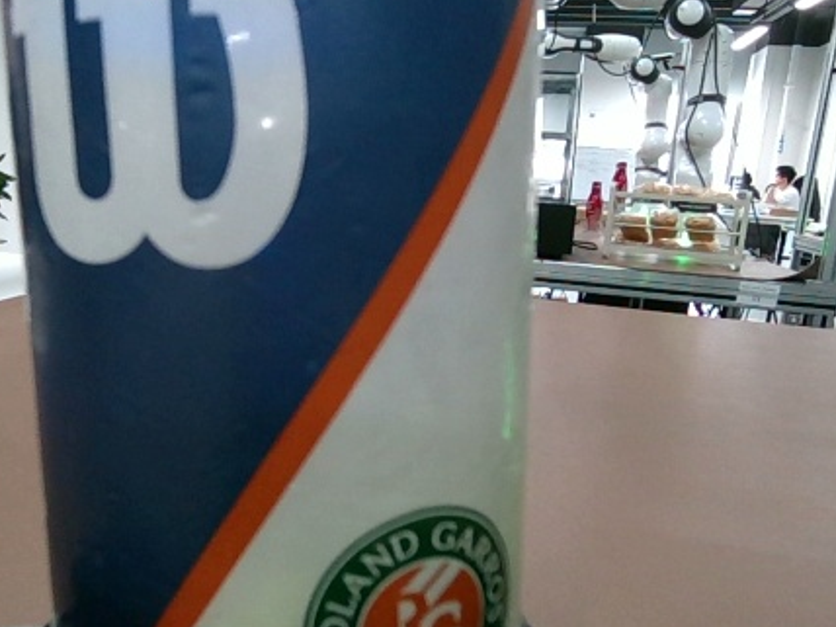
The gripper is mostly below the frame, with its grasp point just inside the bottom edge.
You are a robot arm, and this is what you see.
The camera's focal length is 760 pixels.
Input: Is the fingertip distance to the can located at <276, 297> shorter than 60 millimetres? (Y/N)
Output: N
